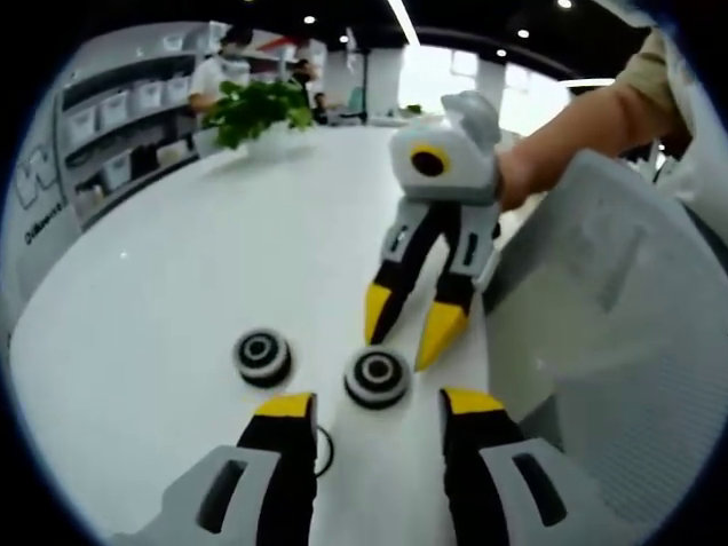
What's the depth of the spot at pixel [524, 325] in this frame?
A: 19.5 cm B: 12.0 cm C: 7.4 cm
A
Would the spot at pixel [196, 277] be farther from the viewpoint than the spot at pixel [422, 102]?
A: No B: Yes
A
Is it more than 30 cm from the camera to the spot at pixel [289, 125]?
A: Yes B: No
A
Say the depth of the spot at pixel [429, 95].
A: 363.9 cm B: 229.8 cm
A
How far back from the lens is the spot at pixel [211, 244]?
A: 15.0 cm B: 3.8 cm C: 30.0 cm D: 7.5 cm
C
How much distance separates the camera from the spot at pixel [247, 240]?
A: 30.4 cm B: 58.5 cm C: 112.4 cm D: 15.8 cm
A
